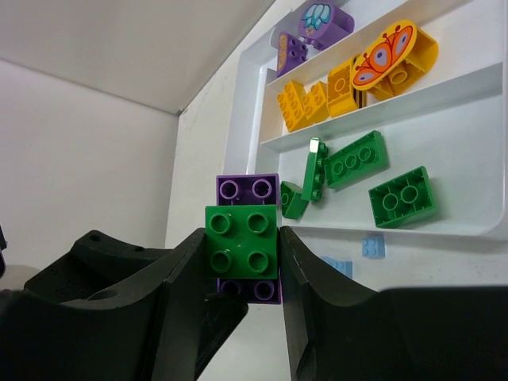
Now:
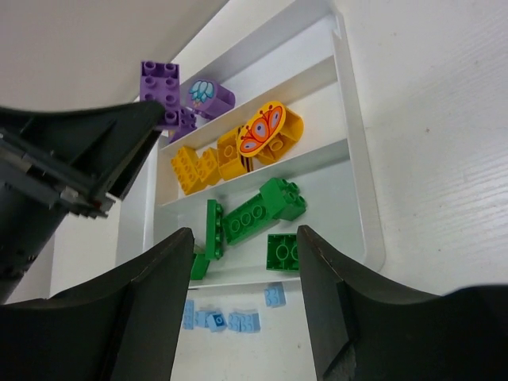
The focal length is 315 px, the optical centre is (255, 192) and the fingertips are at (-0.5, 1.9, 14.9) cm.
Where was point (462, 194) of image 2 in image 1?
out of view
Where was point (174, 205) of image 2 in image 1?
[277, 143]
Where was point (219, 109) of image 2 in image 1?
[334, 37]
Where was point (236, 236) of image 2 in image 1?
[338, 179]
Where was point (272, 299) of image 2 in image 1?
[370, 250]
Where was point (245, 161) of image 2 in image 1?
[358, 95]
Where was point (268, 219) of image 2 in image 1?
[377, 163]
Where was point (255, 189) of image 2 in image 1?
[365, 129]
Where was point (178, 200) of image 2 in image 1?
[281, 137]
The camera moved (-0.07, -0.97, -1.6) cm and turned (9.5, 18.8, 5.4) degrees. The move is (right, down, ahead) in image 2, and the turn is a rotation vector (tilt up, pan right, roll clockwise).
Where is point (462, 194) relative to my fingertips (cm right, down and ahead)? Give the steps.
Same point in image 1: out of view, so can't triangulate
Depth ≈ 21.1 cm
Right of the camera ≈ 14.1 cm
Down from the camera ≈ 0.1 cm
From the fingertips = (right, down, depth) − fingertips = (14.1, 0.1, 21.1) − (-0.5, 1.9, 14.9) = (14.6, -1.8, 6.2) cm
Between the fingers? no
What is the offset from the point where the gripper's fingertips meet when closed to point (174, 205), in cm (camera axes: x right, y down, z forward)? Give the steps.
Same point in image 1: (277, 143)
Lens distortion: small
With the camera's turn undone = (277, 143) rotated by (-9.5, -18.8, -5.4) degrees = (170, 198)
Disparity in y = 198 − 205 = -7 px, too small to triangulate
Depth ≈ 39.1 cm
Right of the camera = (x − centre x) × depth / focal length = (174 − 255) × 39.1 / 315 = -10.1 cm
Down from the camera = (y − centre y) × depth / focal length = (205 − 192) × 39.1 / 315 = 1.6 cm
From the fingertips = (right, down, depth) − fingertips = (-10.1, 1.6, 39.1) − (-0.5, 1.9, 14.9) = (-9.6, -0.3, 24.2) cm
Between the fingers? no
